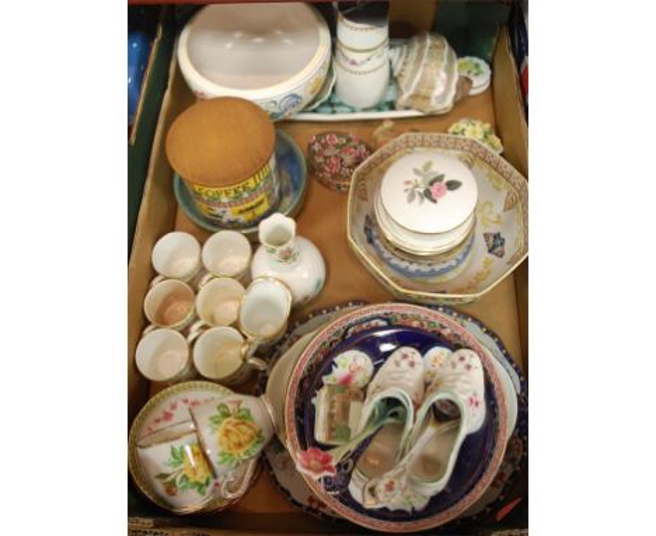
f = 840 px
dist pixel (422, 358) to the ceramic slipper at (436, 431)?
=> Around 9.8 cm.
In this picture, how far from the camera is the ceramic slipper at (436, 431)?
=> Around 92.0 cm.
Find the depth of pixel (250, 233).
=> Around 111.4 cm.
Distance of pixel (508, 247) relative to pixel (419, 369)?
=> Around 22.4 cm.
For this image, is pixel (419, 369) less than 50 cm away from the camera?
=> No.
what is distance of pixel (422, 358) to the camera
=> Around 98.4 cm.
